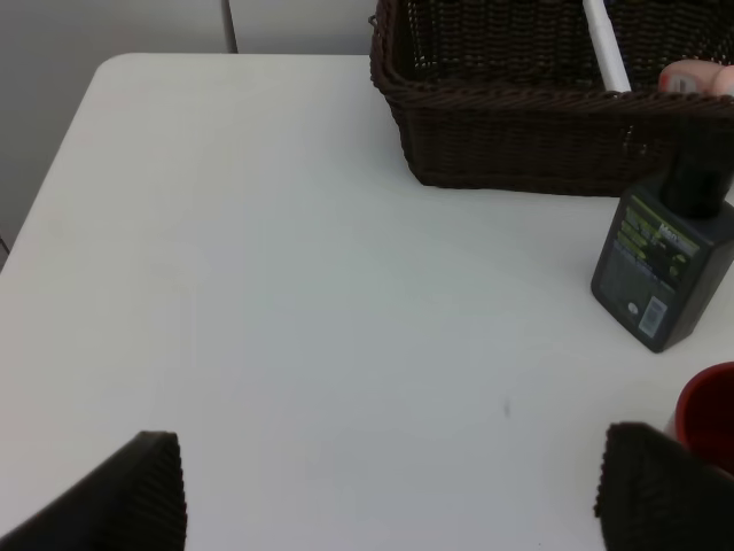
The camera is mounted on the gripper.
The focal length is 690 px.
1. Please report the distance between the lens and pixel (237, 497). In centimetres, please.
Its depth is about 37.6 centimetres.
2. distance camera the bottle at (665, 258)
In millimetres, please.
Roughly 386 millimetres.
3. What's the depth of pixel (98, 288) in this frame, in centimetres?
46.9 centimetres, roughly.
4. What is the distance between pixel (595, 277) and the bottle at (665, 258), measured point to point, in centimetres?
I get 6.5 centimetres.
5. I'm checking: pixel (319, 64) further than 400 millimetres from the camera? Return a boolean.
true
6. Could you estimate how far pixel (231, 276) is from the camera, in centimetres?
Its depth is about 47.7 centimetres.
